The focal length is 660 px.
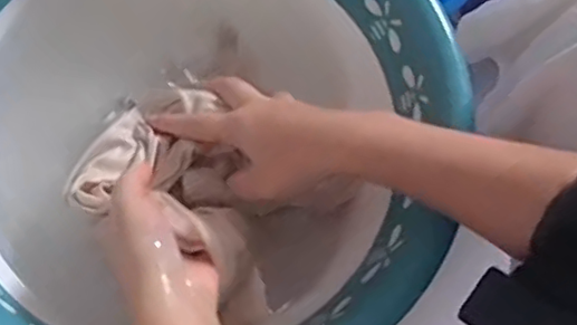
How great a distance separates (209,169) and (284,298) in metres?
0.105

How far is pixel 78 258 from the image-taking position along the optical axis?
19.74 inches

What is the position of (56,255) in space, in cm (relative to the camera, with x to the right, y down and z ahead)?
(-18.3, 7.3, 49.1)

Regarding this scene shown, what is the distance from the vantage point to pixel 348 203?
51.2cm

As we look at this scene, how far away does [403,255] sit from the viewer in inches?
16.76

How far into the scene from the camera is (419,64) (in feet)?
1.550

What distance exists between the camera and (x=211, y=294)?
1.206 feet

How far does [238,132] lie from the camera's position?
0.434m

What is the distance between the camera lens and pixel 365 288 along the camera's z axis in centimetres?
42.7

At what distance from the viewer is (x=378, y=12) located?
1.611 feet

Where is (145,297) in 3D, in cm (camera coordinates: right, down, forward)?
(-7.8, 7.3, 34.6)

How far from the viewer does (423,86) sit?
0.470 m

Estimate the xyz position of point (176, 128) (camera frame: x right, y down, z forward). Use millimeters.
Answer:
(-82, -24, 471)
